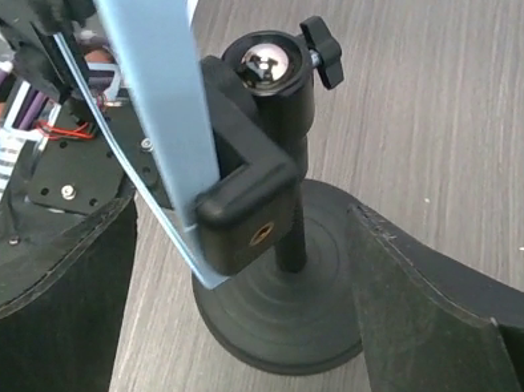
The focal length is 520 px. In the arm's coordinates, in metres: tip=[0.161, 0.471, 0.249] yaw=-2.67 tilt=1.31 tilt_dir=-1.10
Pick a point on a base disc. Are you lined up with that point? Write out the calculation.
Base disc: at (286, 323)
Going straight down, the gripper lands at: (238, 216)
Gap right in the picture ≈ 0.023 m
Gap up in the picture ≈ -0.006 m
Picture right, in the arm's axes = (cos(yaw), sin(yaw)) = (cos(-2.67), sin(-2.67)) = (-0.891, -0.454)
Picture up, in the arm's axes = (-sin(yaw), cos(yaw)) = (0.454, -0.891)
Move = gap right × picture right + gap up × picture up = 0.023 × (-0.891, -0.454) + (-0.006) × (0.454, -0.891) = (-0.023, -0.005) m
Target = tip + move = (0.161, 0.471) + (-0.023, -0.005) = (0.138, 0.466) m
Distance to move = √((-0.023)² + (-0.005)²) = 0.024 m
Lined up (within 0.02 m)? 0.024 ≥ 0.02, so no
